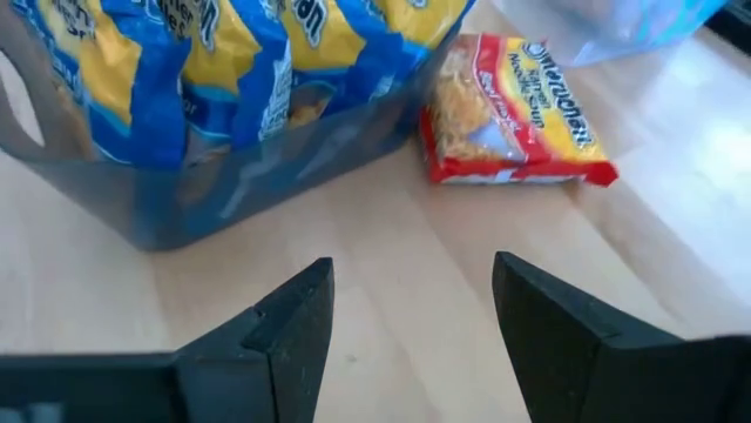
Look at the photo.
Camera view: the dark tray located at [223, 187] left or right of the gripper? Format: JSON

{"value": "left"}

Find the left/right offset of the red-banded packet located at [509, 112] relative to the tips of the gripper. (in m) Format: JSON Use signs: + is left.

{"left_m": -0.07}

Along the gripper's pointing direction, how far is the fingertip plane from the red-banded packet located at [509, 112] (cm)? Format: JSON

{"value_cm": 14}

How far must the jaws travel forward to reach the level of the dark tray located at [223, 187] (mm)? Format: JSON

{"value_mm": 68}

